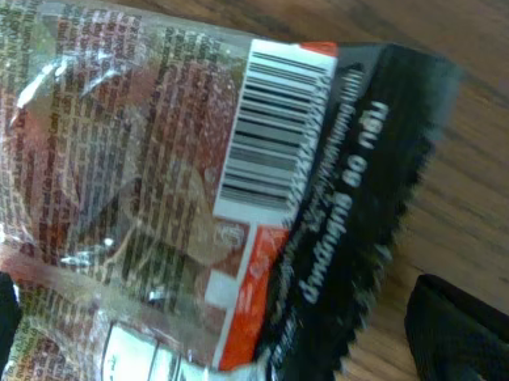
Operator: Distance, please: fingertips to the barcode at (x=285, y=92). A rough figure will do.
Robot: 0.05 meters
